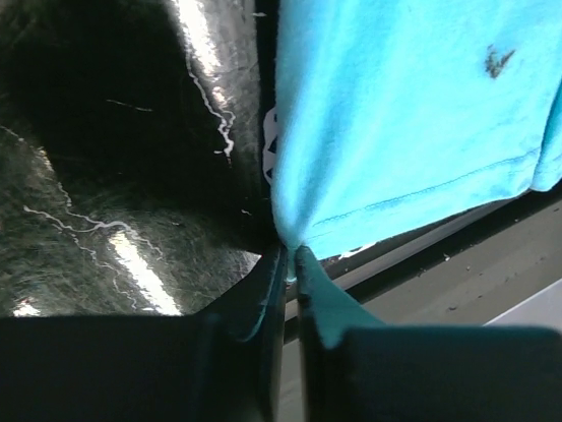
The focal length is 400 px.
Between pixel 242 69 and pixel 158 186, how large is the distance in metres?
0.04

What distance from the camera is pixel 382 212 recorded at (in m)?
0.15

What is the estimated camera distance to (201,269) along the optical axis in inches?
5.53

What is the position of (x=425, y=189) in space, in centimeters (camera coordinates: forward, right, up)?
(15.6, 5.8, 0.9)

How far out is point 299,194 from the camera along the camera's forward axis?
0.13 metres

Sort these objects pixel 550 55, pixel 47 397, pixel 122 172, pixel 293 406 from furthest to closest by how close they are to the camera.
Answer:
pixel 293 406
pixel 550 55
pixel 122 172
pixel 47 397

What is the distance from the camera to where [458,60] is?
0.12 metres

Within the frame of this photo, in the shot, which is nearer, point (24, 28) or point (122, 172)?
point (24, 28)

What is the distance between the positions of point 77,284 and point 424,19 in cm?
12.7

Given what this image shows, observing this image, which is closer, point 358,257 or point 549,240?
point 358,257

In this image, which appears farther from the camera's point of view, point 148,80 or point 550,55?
point 550,55

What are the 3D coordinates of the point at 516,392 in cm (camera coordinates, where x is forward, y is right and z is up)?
(3.1, 1.9, -1.4)

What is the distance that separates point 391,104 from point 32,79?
0.310ft

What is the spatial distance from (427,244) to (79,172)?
171 mm

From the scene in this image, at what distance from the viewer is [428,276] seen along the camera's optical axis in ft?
0.71

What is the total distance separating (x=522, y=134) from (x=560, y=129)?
0.02 metres

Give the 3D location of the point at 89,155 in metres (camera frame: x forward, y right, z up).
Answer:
(0.099, -0.047, 0.014)

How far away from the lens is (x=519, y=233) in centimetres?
23.4

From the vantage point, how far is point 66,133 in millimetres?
93

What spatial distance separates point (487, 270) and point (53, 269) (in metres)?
0.24

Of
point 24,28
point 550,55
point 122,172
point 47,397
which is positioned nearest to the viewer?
point 47,397

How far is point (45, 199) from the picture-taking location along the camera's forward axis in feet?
0.33

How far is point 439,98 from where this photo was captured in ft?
0.42
